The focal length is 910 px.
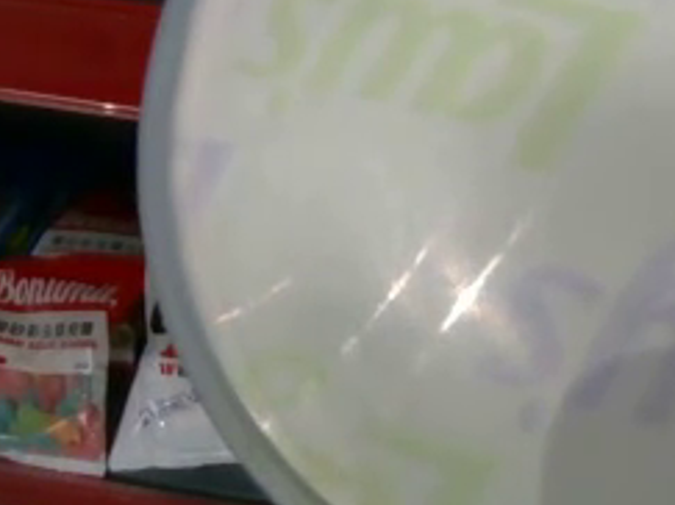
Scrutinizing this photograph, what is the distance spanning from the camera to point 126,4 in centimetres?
32.9

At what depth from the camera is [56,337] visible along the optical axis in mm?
726

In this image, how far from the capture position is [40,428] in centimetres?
70.5

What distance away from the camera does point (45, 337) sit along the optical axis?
0.73 m

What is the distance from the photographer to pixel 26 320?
739mm

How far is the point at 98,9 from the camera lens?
0.33 m

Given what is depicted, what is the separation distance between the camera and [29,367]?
28.47 inches
